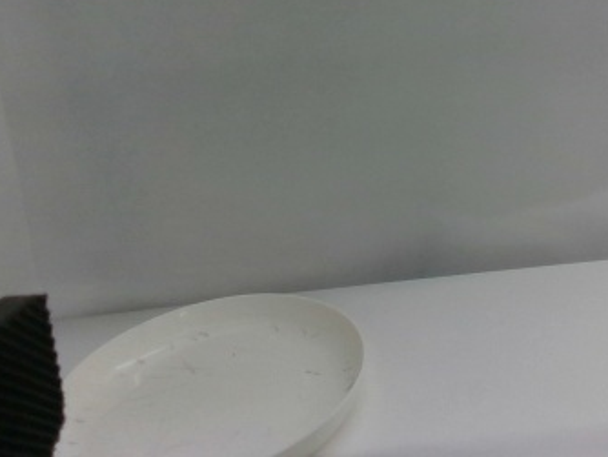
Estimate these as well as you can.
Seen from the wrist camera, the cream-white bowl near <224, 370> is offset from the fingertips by 9.6cm left.
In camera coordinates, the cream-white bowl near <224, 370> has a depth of 51.4cm.
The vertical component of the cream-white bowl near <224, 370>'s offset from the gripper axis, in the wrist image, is 24.4cm down.
